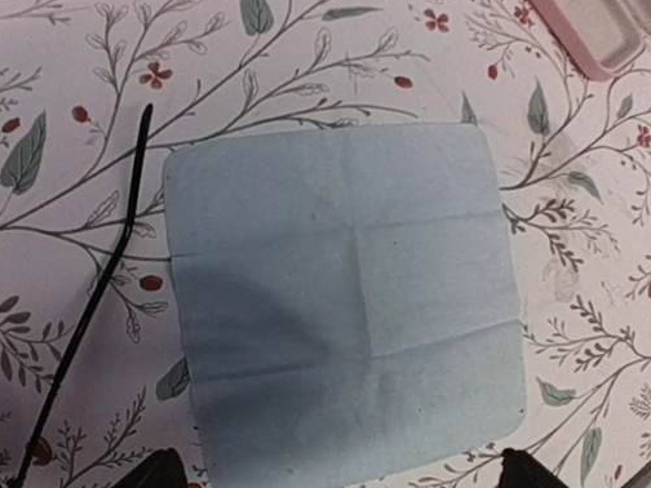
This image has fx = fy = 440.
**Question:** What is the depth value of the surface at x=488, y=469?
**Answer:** 6.5in.

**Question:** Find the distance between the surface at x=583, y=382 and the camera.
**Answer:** 7.1in.

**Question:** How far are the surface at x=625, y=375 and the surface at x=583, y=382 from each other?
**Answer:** 1.4in.

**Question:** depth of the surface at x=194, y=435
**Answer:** 5.6in.

